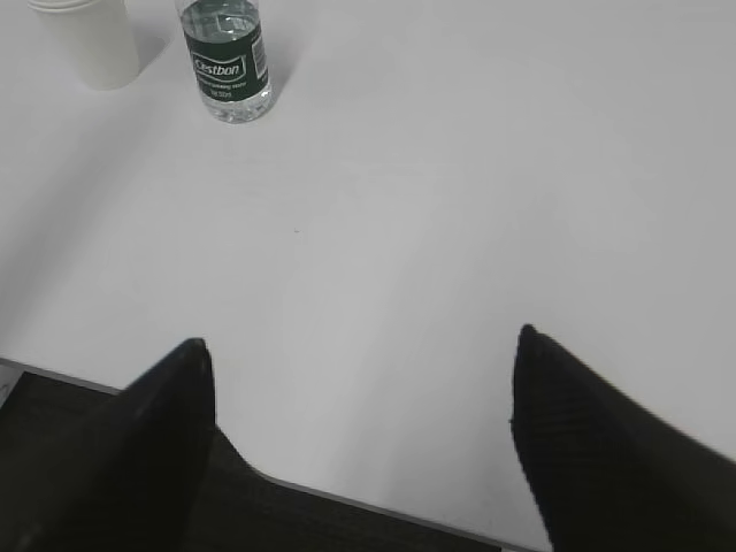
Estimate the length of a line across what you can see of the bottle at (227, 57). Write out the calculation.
Real size ≈ 5.6 cm
Endpoints: (193, 65), (265, 50)
Size in the image = √((265 - 193)² + (65 - 50)²) = 74 px
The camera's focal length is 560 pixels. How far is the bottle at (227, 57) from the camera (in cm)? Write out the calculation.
Distance from the camera = focal length × real size / size in the image = 560 × 5.6 / 74 = 42.4 cm
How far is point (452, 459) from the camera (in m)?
0.322
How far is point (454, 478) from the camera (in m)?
0.316
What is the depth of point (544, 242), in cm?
40.7
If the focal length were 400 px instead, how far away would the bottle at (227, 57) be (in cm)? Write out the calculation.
Distance from the camera = focal length × real size / size in the image = 400 × 5.6 / 74 = 30.3 cm
